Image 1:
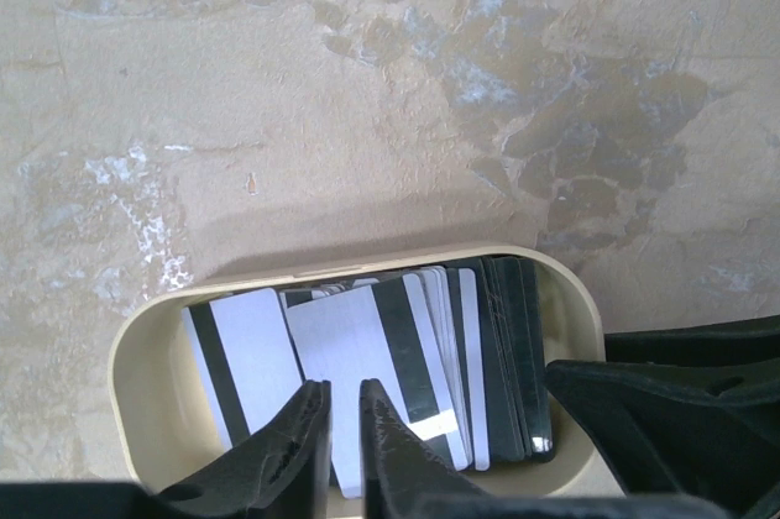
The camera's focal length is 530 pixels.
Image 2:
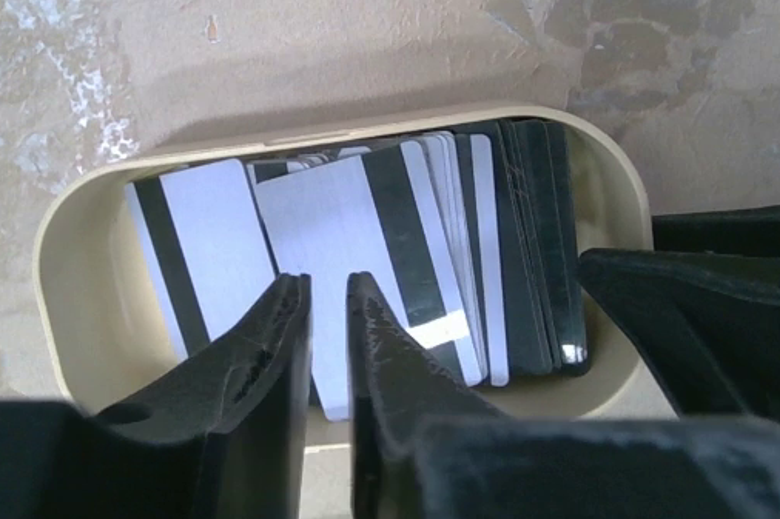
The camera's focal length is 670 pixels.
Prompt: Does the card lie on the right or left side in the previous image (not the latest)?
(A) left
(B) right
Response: A

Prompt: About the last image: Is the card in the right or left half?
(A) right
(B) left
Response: B

